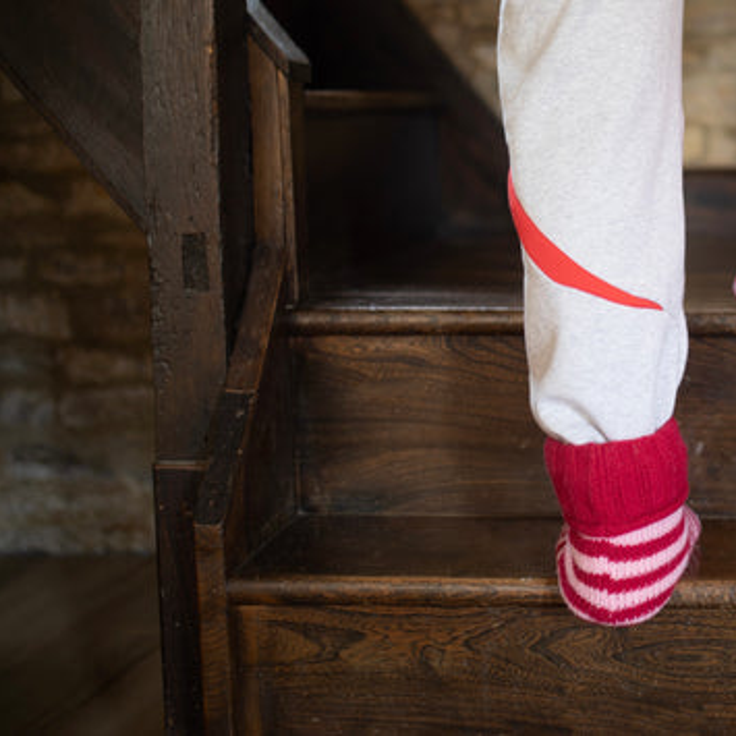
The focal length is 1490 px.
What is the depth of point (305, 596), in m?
1.266
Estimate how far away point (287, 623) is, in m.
1.284
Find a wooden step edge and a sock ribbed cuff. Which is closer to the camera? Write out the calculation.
Wooden step edge: at (716, 324), depth ≈ 137.5 cm
Sock ribbed cuff: at (618, 482), depth ≈ 113.9 cm
Compare the depths: 113.9 < 137.5
Answer: sock ribbed cuff
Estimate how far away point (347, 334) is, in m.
1.416
